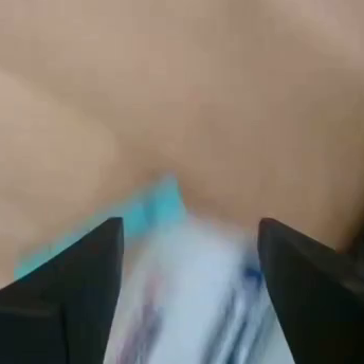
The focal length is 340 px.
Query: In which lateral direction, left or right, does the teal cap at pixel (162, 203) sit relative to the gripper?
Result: That's left.
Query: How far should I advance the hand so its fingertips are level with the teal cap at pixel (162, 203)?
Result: 4.9 inches.
